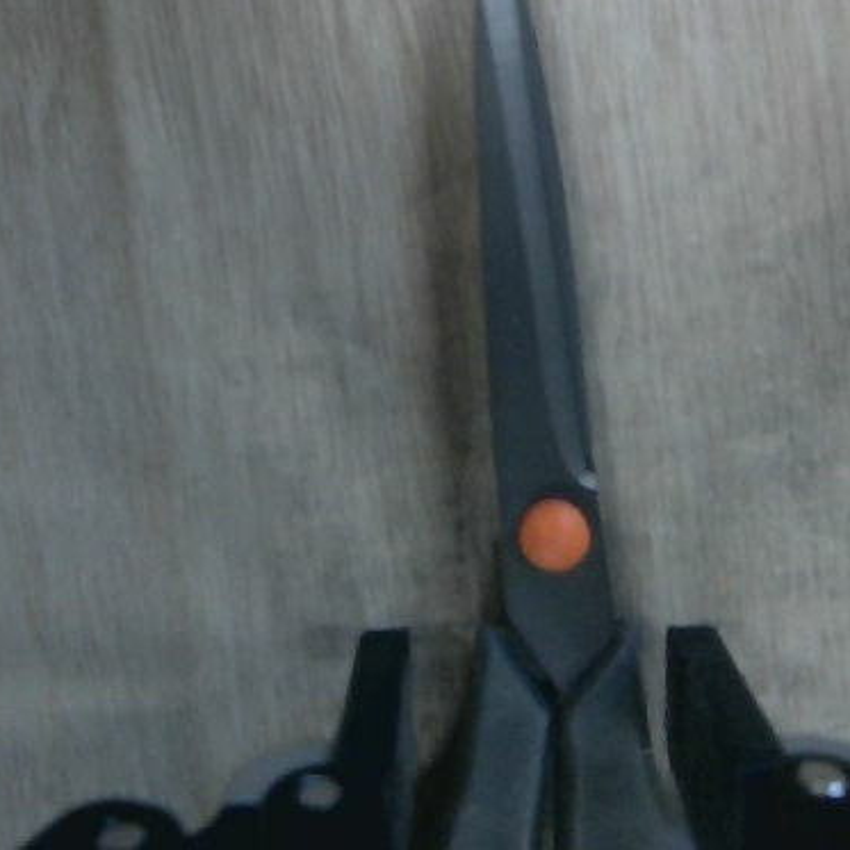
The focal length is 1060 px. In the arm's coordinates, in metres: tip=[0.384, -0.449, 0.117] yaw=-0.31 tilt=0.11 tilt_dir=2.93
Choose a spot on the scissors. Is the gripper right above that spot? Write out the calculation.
Scissors: at (552, 764)
Where the gripper would land: (536, 687)
Error right in the image: about 0.002 m
Error up in the image: about -0.007 m
Image right, in the arm's axes = (cos(yaw), sin(yaw)) = (cos(-0.31), sin(-0.31)) = (0.952, -0.305)
Image up, in the arm's axes = (-sin(yaw), cos(yaw)) = (0.305, 0.952)
Move = error right * image right + error up * image up = 0.002 * (0.952, -0.305) + (-0.007) * (0.305, 0.952) = (0.000, -0.007) m
Goal = tip + move = (0.384, -0.449) + (0.000, -0.007) = (0.384, -0.456) m
Length of the move = sqrt(0.000^2 + (-0.007)^2) = 0.007 m
Lined up (within 0.02 m)? 0.007 < 0.02, so yes
